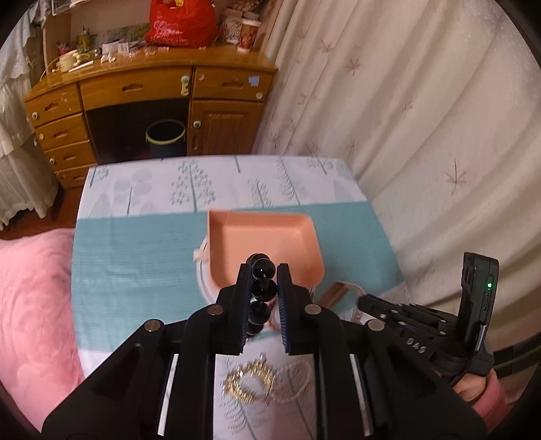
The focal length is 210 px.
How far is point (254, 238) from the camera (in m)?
0.370
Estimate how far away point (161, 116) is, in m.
0.789
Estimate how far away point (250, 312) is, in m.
0.120
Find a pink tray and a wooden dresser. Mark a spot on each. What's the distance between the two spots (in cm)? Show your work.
Pink tray: at (288, 237), depth ≈ 38.9 cm
Wooden dresser: at (224, 84), depth ≈ 75.6 cm
Difference across the image ≈ 63.4 cm
Depth difference = 75.6 - 38.9 = 36.7 cm
Total distance = sqrt(difference across the image^2 + depth difference^2) = sqrt(63.4^2 + 36.7^2) = 73.3 cm
